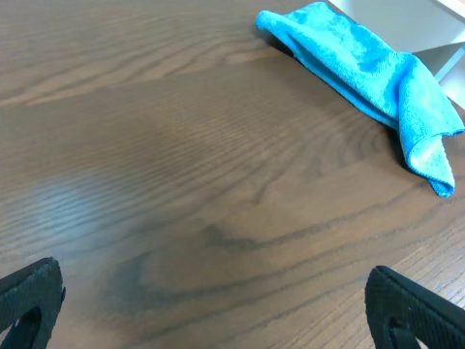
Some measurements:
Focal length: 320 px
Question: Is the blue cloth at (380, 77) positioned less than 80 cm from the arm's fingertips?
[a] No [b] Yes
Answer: [b] Yes

